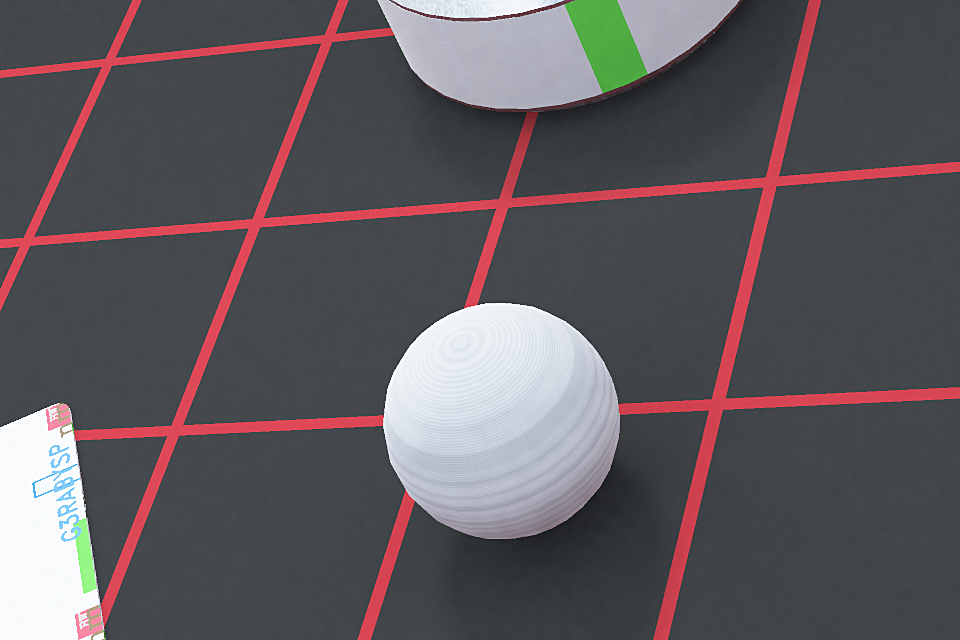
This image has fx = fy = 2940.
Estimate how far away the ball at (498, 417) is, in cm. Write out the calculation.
Real size ≈ 4.2 cm
Edges: (418, 337), (584, 503)
Size in the image = √((584 − 418)² + (503 − 337)²) = 235 px
Distance from the camera = focal length × real size ÷ size in the image = 2940 × 4.2 ÷ 235 = 52.5 cm
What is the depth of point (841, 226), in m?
0.57
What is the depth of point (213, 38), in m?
0.68
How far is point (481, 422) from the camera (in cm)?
51.1
